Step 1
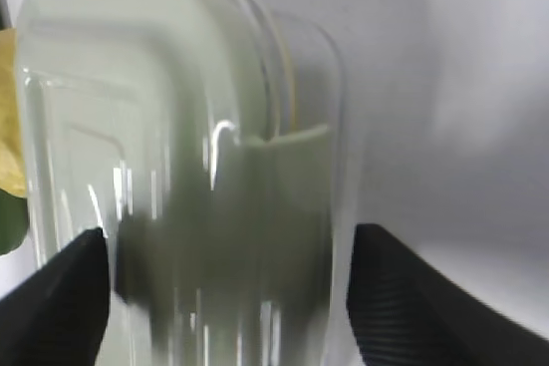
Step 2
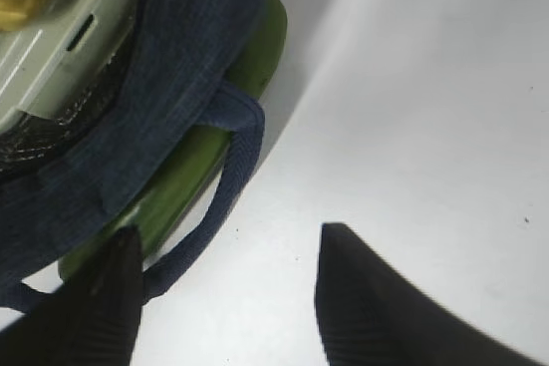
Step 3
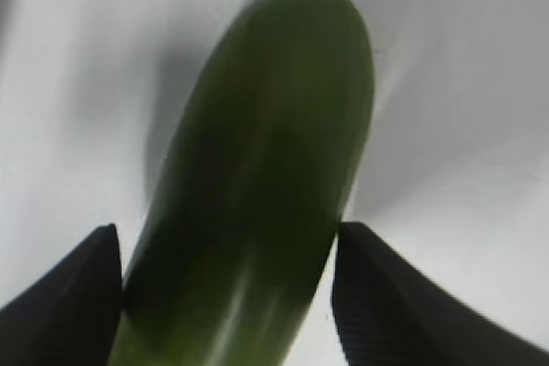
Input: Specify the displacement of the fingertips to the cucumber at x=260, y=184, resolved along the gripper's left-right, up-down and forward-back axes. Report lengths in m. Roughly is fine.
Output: 0.01m right, 0.02m up and 0.00m back from the fingertips.
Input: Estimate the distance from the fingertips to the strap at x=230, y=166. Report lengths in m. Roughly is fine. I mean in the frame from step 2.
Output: Distance is 0.12m.
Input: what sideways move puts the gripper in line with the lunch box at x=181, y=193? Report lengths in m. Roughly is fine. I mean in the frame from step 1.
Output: Should be 0.01m left.
